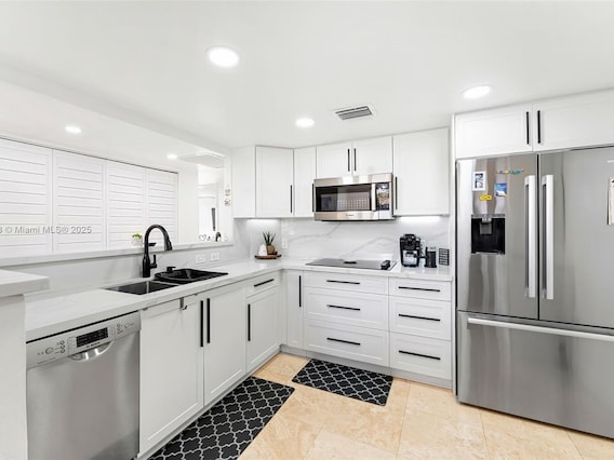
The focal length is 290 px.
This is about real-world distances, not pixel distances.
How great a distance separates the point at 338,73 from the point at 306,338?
2.32 metres

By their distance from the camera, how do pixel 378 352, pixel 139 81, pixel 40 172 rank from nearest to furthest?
pixel 139 81, pixel 378 352, pixel 40 172

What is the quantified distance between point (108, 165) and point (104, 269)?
8.65 feet

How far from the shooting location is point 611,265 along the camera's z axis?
1815 millimetres

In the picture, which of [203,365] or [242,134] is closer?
[203,365]

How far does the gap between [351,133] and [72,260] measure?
2.46 meters

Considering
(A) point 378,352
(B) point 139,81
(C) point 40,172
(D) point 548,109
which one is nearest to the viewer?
(B) point 139,81

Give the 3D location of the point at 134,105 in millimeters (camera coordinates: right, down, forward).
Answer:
(-1250, -903, 2024)

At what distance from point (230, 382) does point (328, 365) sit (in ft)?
3.16

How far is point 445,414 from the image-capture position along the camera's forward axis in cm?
208

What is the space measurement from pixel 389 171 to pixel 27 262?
111 inches

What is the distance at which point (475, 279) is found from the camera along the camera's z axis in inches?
83.3

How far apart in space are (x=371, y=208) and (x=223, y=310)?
1.65 m

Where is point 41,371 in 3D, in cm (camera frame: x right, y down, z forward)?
(-110, 59, 115)

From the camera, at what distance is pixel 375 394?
2288 mm

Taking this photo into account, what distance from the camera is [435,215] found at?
2.76 meters

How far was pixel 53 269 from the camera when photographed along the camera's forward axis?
1.71 meters

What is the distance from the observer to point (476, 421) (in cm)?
200

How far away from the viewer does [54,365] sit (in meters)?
1.19

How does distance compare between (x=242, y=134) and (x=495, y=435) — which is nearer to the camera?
(x=495, y=435)

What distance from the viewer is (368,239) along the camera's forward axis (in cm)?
323

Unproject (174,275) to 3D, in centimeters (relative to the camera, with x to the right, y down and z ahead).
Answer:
(-110, 38, 233)
